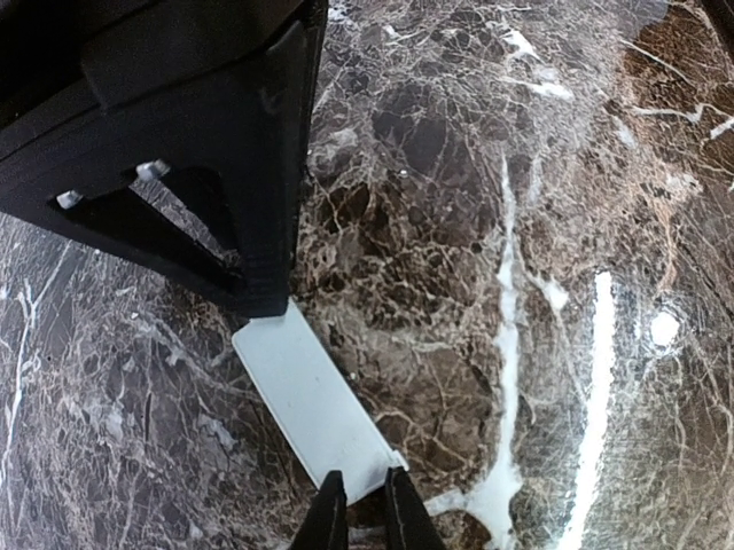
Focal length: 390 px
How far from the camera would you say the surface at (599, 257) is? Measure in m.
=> 0.100m
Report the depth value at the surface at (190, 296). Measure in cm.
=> 13.0cm
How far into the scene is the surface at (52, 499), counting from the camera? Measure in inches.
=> 4.8in
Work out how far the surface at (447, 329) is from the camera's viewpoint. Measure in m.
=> 0.106m
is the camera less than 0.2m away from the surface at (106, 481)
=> yes
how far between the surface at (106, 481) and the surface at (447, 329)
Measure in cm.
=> 13.9cm
